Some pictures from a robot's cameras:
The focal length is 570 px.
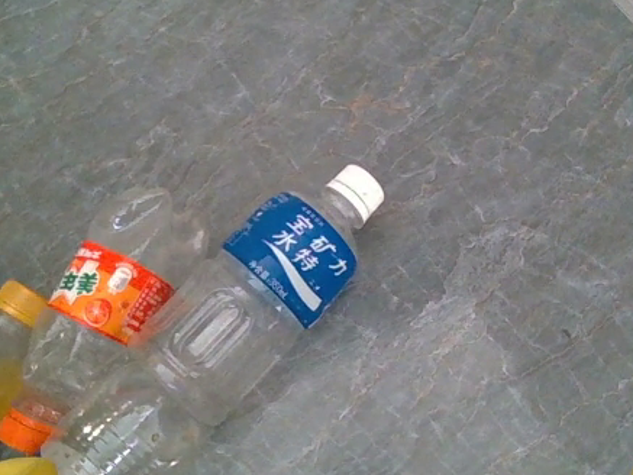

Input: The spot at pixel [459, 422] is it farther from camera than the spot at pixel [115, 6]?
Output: no
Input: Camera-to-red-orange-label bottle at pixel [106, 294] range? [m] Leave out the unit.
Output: 0.299
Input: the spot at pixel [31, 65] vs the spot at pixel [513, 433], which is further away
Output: spot at pixel [31, 65]
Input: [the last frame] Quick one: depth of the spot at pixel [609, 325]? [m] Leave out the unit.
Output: 0.313
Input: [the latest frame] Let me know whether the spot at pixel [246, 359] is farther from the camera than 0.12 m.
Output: yes
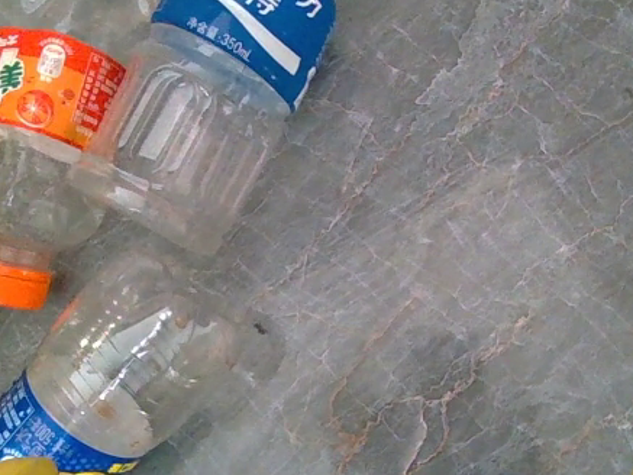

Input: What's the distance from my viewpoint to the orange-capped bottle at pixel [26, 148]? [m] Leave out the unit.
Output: 0.230
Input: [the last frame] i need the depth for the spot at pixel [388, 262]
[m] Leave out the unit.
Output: 0.242
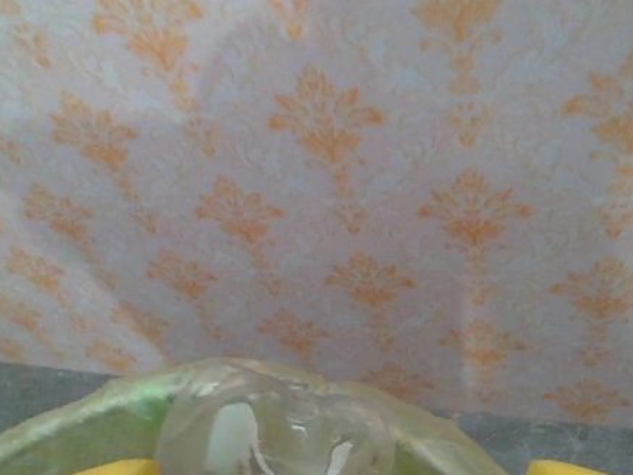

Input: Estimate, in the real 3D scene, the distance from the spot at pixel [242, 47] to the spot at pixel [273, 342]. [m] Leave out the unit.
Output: 0.253
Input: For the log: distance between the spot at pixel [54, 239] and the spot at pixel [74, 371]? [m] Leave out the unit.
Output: 0.228
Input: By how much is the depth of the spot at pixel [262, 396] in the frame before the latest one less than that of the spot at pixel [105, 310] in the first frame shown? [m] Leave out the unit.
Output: 0.056
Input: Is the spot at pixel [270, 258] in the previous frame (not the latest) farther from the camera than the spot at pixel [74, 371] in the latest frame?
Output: no
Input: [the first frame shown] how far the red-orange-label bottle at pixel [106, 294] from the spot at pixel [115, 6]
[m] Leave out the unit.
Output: 0.283
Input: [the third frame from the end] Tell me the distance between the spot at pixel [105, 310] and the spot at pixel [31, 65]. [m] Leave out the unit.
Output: 0.260
